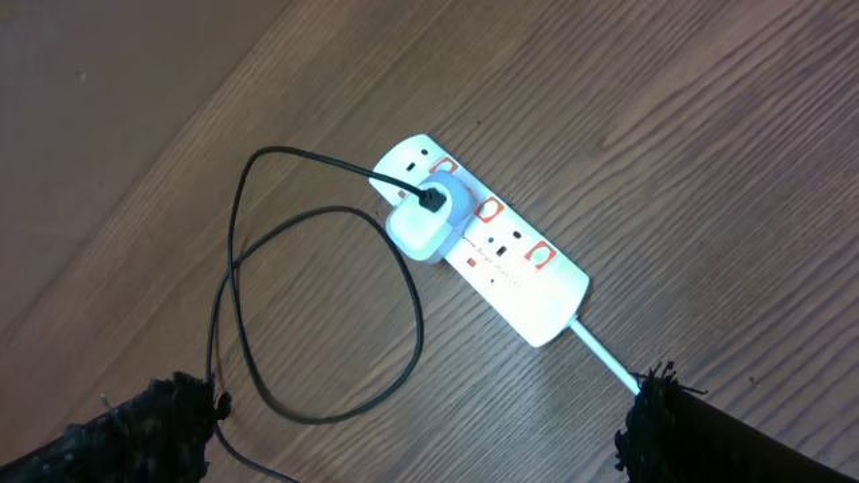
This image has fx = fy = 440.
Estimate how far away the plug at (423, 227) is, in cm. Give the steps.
Actual size ≈ 6.8 cm
Edges: (401, 250), (465, 186)
Size in pixels = √((465 − 401)² + (250 − 186)²) = 91 px
Depth = focal length × actual size ÷ size in pixels = 440 × 6.8 ÷ 91 = 32.9 cm
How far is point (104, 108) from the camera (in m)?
0.455
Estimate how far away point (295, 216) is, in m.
0.439
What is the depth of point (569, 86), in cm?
37.0
